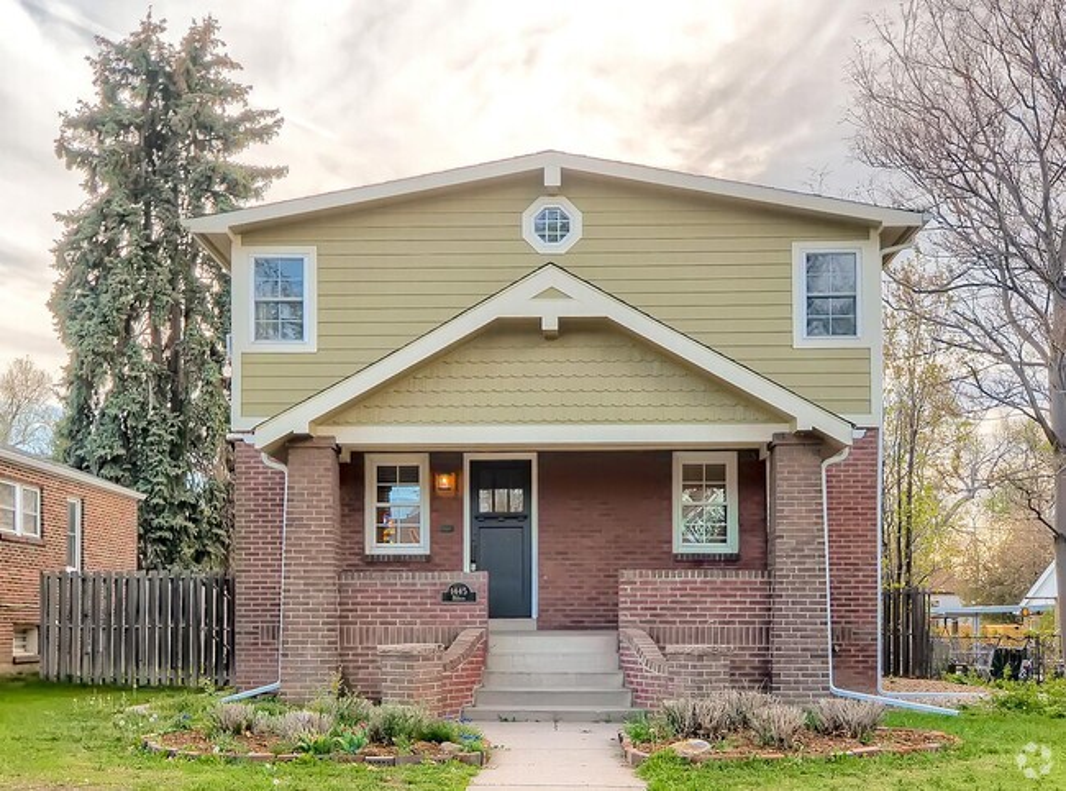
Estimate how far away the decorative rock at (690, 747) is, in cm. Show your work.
Edge pixels: (670, 748), (712, 746)
Physical size: about 33.2 cm
Size in the image = sqrt((712 - 670)^2 + (748 - 746)^2) = 42 px
Focal length: about 1150 px
Distance = focal length * physical size / size in the image = 1150 * 33.2 / 42 = 909.0 cm
